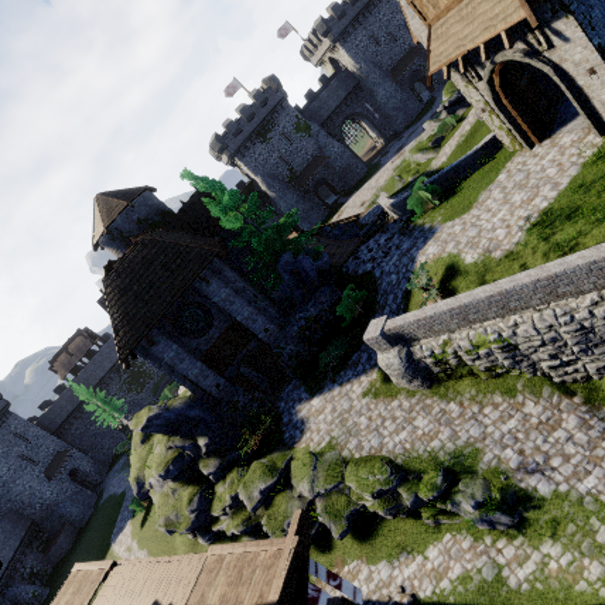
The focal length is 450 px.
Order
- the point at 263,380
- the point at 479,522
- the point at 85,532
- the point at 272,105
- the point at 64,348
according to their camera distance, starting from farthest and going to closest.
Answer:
the point at 64,348 → the point at 272,105 → the point at 85,532 → the point at 263,380 → the point at 479,522

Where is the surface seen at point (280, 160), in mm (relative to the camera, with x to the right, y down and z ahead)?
(-2700, -18612, 58819)

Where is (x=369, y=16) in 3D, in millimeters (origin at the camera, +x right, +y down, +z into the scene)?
(8838, -37279, 57252)

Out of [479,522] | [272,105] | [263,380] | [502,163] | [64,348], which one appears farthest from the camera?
[64,348]

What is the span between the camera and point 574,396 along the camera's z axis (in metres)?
13.4

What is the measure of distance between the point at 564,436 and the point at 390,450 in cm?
599

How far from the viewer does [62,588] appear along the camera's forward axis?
2084 centimetres

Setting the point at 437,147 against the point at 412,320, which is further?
the point at 437,147

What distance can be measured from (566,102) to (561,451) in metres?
13.6

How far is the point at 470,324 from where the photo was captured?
576 inches

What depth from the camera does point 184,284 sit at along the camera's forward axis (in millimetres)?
22413

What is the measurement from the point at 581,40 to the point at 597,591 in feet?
45.9

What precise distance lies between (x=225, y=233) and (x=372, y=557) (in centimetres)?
2456

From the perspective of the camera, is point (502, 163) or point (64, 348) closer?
point (502, 163)

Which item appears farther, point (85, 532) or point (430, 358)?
point (85, 532)

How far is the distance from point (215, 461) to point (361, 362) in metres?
8.85

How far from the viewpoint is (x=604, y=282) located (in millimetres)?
11110

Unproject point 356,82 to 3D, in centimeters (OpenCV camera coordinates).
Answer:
(766, -3049, 6133)

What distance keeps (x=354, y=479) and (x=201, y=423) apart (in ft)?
31.9

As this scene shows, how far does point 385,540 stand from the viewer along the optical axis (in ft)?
52.9

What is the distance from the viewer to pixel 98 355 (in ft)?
204

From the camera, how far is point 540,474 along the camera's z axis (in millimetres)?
12593

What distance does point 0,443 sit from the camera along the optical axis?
5209cm
